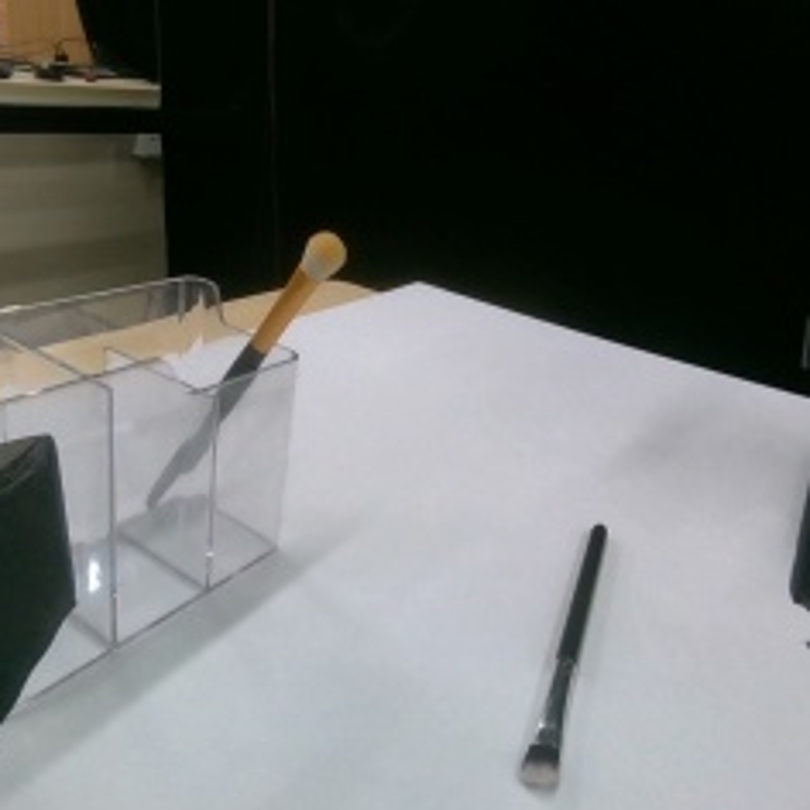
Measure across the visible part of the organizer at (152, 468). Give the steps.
True span: about 11.6 cm
Opposite edges: (61, 298), (123, 639)
Span in pixels = sqrt((123 - 61)^2 + (639 - 298)^2) = 347 px
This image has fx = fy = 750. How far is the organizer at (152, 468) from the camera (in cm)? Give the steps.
Depth = focal length * true span / span in pixels = 750 * 11.6 / 347 = 25.1 cm
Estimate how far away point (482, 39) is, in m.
1.26
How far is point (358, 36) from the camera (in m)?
1.40
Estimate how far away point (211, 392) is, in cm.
23.8
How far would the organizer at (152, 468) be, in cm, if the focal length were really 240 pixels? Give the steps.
Depth = focal length * true span / span in pixels = 240 * 11.6 / 347 = 8.0 cm
